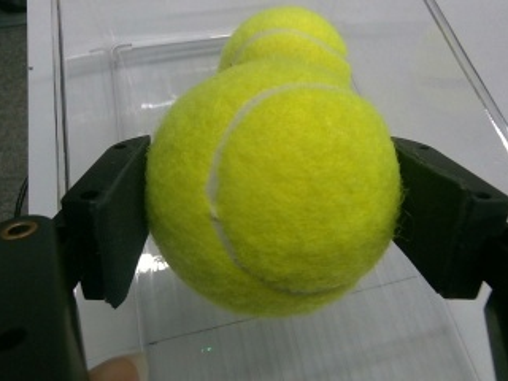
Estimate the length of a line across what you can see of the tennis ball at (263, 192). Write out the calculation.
Actual size ≈ 6.7 cm
Opposite edges: (167, 258), (377, 115)
Apparent size = √((377 - 167)² + (258 - 115)²) = 254 px
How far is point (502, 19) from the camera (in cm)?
26.3
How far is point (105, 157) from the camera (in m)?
0.09
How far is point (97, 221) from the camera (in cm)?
7.5
